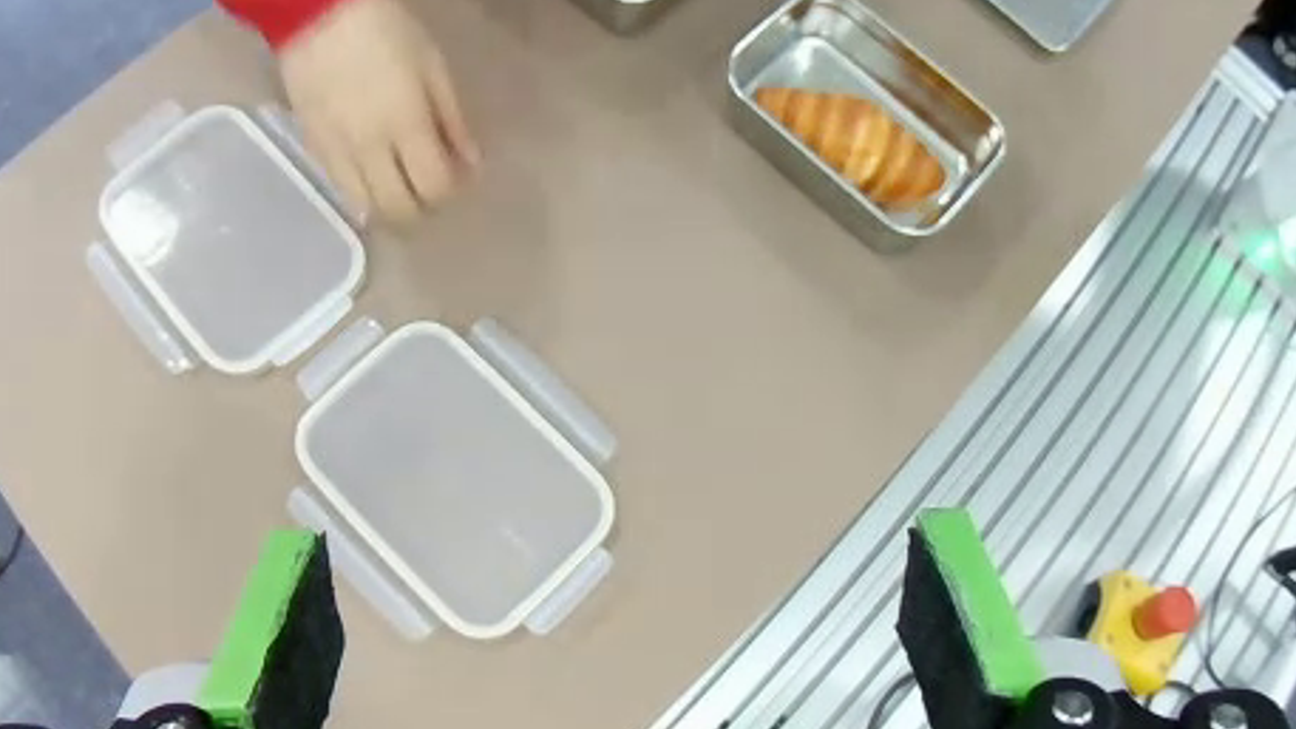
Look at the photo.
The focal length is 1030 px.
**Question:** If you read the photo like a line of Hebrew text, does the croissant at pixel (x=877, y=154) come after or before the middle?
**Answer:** before

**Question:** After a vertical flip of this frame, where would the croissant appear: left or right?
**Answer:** right

